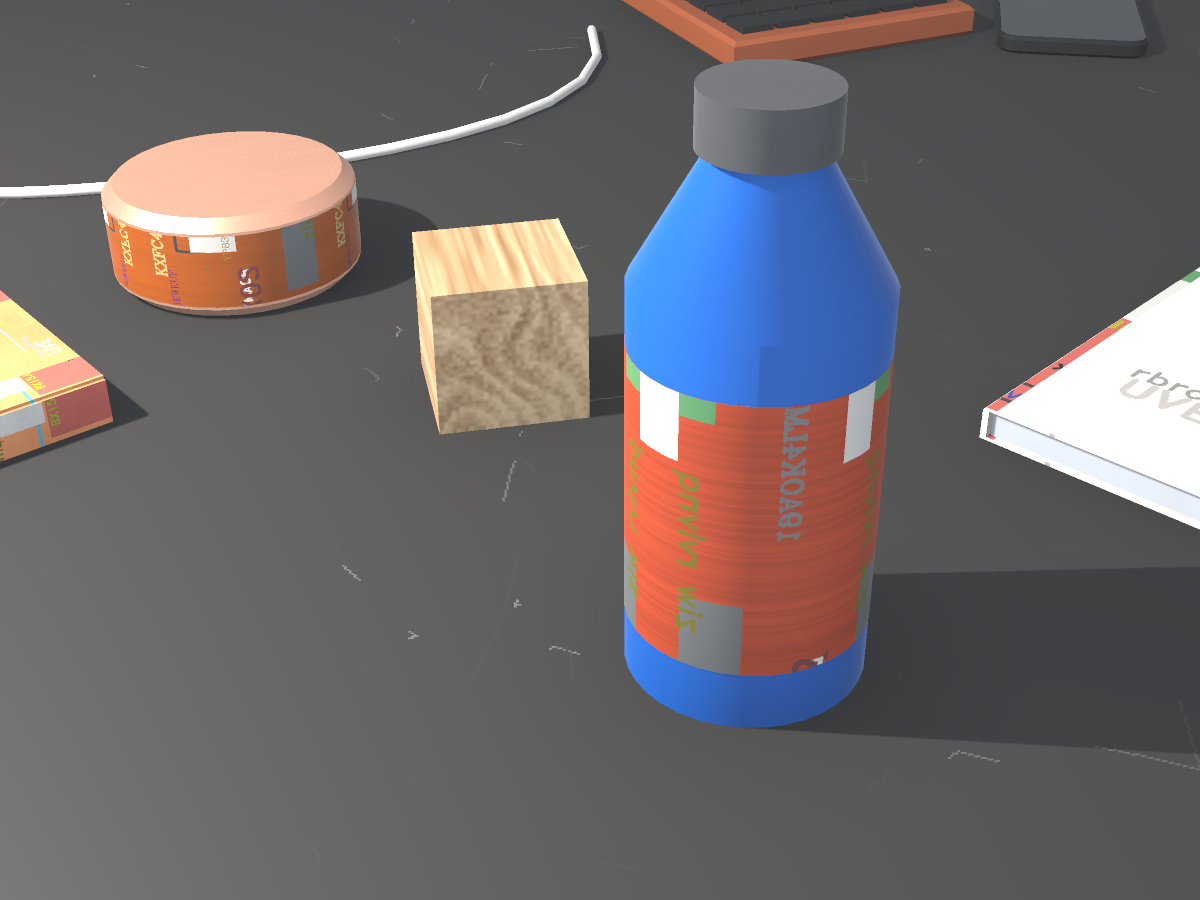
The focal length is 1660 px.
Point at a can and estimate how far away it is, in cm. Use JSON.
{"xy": [232, 222], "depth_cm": 53.0}
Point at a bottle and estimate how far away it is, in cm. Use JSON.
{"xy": [756, 409], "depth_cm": 32.9}
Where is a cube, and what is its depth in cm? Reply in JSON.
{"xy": [502, 325], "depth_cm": 46.8}
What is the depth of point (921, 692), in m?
0.38
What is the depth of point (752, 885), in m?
0.33
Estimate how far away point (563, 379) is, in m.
0.48
